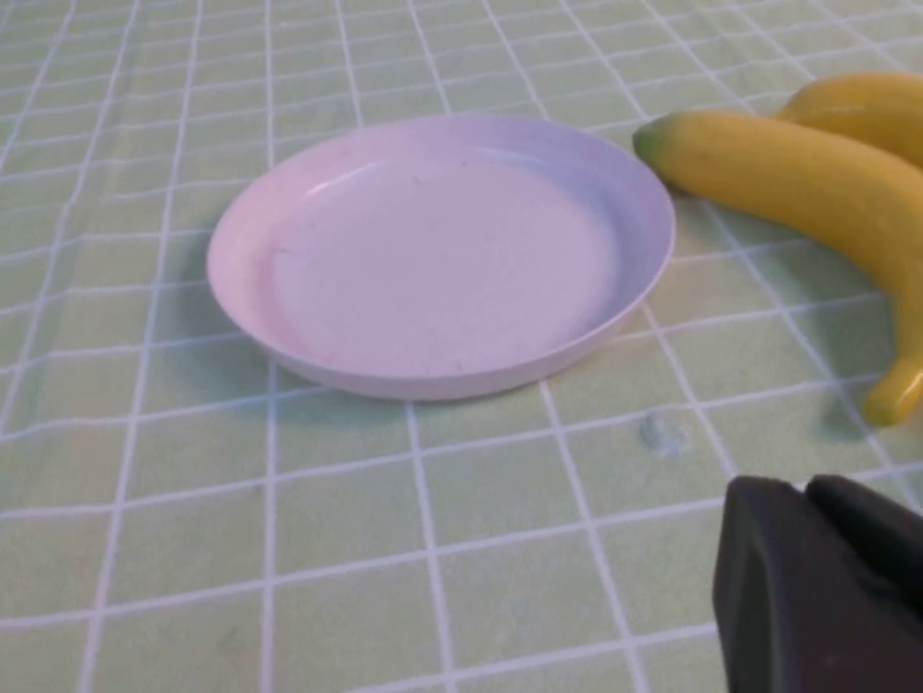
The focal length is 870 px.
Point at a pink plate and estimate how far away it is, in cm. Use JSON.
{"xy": [433, 260], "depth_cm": 37.3}
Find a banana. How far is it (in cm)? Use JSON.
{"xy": [808, 181], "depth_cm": 34.5}
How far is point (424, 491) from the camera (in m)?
0.280
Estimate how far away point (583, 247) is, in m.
0.370
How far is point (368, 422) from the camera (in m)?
0.305
